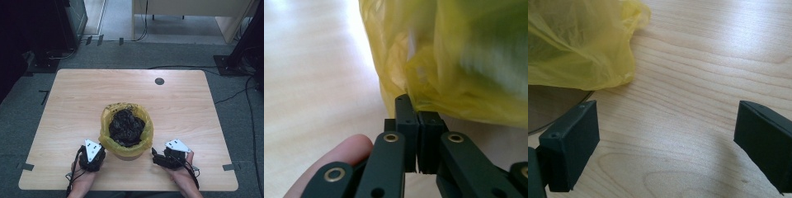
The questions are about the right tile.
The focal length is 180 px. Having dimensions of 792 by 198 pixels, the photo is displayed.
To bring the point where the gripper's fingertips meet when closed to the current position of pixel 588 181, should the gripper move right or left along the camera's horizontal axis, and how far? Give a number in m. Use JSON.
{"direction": "left", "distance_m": 0.045}

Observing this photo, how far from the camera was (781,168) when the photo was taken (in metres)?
0.067

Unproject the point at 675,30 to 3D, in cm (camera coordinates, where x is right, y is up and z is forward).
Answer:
(1.5, 6.6, 17.5)

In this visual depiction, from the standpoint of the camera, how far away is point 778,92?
134 mm

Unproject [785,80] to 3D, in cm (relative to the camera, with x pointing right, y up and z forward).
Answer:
(9.5, 1.4, 13.9)

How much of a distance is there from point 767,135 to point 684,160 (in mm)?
51

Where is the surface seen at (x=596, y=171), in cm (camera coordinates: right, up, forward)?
(-3.8, -4.3, 10.5)

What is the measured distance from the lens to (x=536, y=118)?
0.125 m

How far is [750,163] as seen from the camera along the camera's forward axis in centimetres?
10.7

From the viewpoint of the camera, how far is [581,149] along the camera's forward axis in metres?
0.073

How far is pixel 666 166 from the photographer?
0.107 m

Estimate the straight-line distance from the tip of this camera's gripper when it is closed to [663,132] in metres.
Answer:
0.017

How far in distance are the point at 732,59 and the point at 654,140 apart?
9.5 cm

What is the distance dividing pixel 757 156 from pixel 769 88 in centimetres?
7.7

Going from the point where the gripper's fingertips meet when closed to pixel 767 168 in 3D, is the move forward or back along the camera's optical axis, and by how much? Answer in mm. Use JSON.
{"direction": "back", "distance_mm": 40}

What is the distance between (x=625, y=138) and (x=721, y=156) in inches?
2.40

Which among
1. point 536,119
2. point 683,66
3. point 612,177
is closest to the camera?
point 612,177

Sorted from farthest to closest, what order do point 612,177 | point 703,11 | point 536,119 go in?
1. point 703,11
2. point 536,119
3. point 612,177

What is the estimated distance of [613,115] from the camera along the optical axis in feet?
0.413

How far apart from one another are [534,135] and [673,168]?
96 millimetres

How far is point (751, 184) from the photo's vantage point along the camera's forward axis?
0.101 m

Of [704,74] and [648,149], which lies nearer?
[648,149]

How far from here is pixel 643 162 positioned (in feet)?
0.353

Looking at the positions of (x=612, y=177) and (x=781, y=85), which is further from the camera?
(x=781, y=85)

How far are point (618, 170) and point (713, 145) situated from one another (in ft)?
0.196

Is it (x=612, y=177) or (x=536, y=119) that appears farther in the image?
(x=536, y=119)

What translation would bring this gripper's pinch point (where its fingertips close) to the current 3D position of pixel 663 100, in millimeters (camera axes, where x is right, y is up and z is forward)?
(-1, 5, 19)
